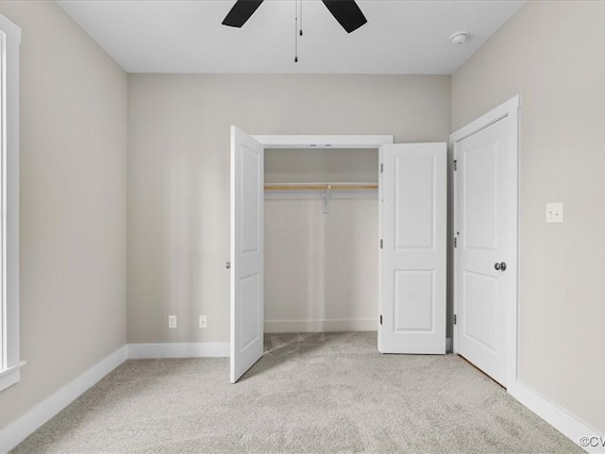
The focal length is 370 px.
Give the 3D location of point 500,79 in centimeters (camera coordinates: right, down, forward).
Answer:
(144, -108, 268)

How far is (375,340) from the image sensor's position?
376cm

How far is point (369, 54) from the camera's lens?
10.0 ft

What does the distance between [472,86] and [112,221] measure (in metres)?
3.21

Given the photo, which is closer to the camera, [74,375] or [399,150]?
[74,375]

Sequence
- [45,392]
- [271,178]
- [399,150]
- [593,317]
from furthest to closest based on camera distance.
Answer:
[271,178]
[399,150]
[45,392]
[593,317]

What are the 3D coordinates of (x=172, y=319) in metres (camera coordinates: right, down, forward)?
(-1.19, 0.85, 3.40)

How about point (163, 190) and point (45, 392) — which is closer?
point (45, 392)

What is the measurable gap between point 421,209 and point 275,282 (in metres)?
1.78

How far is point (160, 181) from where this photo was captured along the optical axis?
11.2 feet

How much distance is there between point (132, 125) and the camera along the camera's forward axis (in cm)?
339

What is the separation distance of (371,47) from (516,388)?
270 centimetres

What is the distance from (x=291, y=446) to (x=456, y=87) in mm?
3174

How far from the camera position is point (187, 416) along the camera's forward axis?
2.27m

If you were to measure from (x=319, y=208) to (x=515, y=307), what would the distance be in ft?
7.31

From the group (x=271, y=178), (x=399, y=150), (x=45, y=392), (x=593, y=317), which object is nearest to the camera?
(x=593, y=317)

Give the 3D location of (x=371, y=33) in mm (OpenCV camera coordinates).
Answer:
(509, -1426, 2723)

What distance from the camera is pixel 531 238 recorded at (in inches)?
92.6

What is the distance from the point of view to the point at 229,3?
2.36m

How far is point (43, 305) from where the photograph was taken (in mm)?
2210

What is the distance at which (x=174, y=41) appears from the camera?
2.85 m

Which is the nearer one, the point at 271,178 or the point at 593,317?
the point at 593,317

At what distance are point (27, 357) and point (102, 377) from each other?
0.91 meters
